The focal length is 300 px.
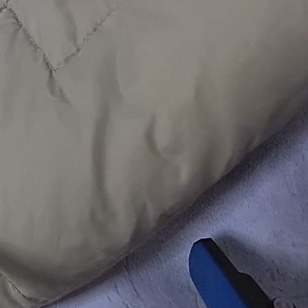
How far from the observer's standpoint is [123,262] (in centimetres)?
15.2

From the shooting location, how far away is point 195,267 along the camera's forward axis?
0.112 m

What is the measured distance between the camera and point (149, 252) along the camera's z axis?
146mm

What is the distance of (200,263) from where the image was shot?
0.107m

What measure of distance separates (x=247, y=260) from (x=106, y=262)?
6.2 cm

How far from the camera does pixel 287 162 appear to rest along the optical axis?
117mm

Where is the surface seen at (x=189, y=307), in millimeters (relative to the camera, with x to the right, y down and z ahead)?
(22, 73, 133)

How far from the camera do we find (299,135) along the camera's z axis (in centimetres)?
11.5

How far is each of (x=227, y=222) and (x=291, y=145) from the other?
0.043 meters

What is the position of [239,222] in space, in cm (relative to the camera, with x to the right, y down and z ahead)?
(3.9, 2.9, 12.6)

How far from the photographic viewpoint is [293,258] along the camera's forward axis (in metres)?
0.113

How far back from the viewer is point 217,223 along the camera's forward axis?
0.131 metres

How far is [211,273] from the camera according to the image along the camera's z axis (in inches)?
3.86

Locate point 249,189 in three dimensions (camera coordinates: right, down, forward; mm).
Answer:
(42, 15, 125)
